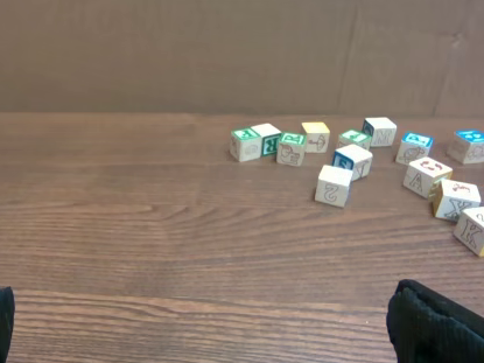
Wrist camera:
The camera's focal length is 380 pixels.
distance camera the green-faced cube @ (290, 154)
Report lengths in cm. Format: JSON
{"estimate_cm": 46.2}

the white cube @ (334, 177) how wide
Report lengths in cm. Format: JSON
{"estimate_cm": 3.0}

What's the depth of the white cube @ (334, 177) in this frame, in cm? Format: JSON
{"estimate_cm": 38.6}

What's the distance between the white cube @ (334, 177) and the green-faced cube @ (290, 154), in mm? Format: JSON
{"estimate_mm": 84}

